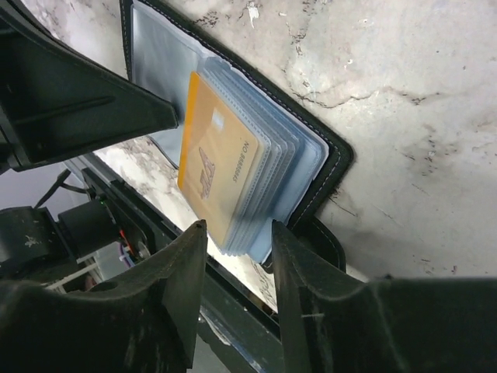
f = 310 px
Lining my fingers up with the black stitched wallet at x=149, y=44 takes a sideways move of 55 mm to the left.
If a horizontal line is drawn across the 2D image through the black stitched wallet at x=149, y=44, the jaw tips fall below it.
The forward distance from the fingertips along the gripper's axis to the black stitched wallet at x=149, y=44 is 102 mm.
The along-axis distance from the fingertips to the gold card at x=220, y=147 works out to 26 mm.
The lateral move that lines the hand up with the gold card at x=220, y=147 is 9 mm to the left.
